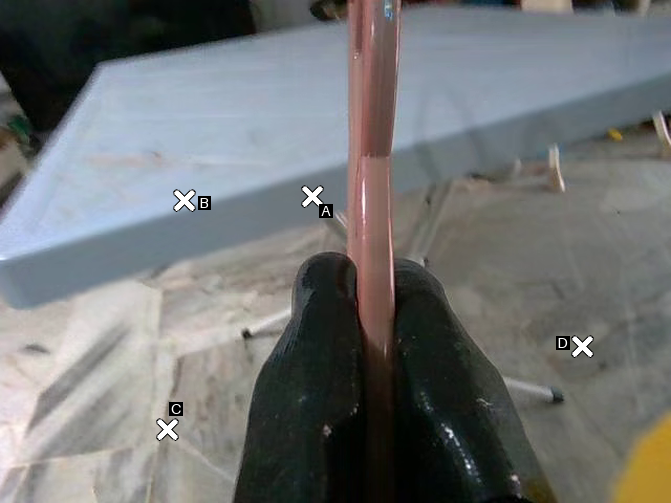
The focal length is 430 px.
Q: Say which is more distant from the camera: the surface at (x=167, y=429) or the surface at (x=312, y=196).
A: the surface at (x=167, y=429)
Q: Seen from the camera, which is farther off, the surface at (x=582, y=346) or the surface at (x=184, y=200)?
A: the surface at (x=582, y=346)
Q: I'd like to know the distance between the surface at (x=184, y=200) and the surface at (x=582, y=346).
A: 43.2 inches
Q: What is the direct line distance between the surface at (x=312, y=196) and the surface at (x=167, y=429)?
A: 37.9 inches
